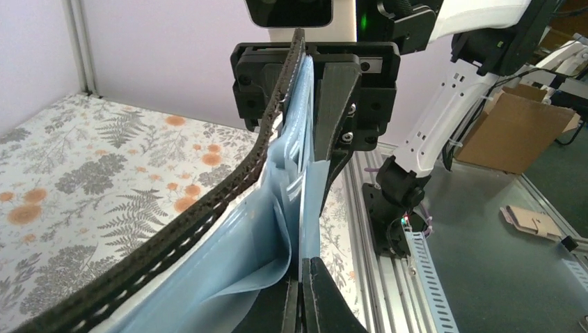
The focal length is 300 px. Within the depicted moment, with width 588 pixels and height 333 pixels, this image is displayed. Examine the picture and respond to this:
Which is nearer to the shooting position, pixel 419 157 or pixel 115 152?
pixel 419 157

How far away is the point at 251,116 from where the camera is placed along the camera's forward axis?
203 millimetres

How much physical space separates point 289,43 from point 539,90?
35.48 inches

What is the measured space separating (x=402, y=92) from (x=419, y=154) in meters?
0.351

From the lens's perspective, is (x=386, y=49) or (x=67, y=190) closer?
(x=386, y=49)

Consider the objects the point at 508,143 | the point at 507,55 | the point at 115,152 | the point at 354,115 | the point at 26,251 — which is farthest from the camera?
the point at 508,143

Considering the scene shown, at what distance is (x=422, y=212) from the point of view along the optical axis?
2.252 feet

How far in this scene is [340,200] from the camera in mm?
666

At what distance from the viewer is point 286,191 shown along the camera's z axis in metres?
0.087

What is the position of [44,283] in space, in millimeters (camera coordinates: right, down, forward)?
(-333, 156, 400)

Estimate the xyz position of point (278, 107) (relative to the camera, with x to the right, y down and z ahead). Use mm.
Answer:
(-4, -17, 87)

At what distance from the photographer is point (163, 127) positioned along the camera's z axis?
72.4 cm

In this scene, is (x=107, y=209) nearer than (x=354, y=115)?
No

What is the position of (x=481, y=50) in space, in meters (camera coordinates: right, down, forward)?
(0.264, -0.163, 0.417)

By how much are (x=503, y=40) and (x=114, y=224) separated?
0.637 m

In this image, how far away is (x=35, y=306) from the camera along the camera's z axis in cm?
37.7

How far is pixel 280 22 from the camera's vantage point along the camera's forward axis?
15.9cm

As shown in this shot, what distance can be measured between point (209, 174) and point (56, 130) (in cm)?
33.9

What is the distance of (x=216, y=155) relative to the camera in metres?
0.688

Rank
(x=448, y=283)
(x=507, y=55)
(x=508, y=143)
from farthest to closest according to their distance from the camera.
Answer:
(x=508, y=143)
(x=448, y=283)
(x=507, y=55)

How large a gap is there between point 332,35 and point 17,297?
0.491 meters

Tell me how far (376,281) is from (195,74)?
65.5 cm

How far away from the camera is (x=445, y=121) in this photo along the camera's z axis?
0.477m
